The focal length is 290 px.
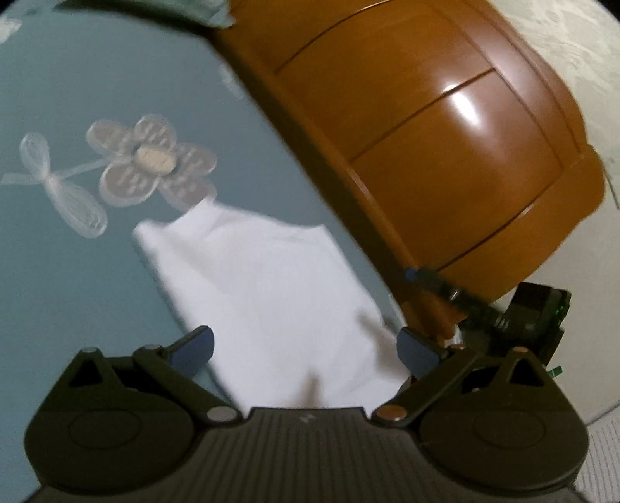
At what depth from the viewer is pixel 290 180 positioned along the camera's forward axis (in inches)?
17.78

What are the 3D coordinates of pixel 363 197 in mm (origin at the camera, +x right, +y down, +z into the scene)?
(101, -128, 527)

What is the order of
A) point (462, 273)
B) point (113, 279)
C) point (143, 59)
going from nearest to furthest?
point (113, 279)
point (143, 59)
point (462, 273)

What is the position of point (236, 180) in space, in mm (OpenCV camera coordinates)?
(-90, -105, 340)

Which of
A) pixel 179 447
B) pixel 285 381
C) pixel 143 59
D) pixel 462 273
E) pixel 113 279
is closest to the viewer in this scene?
pixel 179 447

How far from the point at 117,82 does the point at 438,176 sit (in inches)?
21.15

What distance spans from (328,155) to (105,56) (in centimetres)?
43.2

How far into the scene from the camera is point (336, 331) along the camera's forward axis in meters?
0.287

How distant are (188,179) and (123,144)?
0.266ft

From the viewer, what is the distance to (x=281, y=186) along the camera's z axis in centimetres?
42.2

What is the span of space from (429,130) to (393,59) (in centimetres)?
17.1

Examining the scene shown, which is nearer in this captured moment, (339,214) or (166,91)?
(166,91)

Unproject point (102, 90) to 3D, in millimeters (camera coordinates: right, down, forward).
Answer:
(-237, -202, 225)

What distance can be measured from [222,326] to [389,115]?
49.0 cm

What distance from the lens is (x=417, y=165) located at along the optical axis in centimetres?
49.6

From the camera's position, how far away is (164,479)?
38mm

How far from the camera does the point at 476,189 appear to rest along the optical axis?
0.471m

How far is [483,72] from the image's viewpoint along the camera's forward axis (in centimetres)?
42.2

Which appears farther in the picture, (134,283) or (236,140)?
(236,140)

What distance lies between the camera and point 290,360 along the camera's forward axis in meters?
0.226

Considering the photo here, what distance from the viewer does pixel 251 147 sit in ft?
1.349

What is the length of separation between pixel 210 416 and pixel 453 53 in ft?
2.243

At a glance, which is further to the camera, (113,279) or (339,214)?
(339,214)
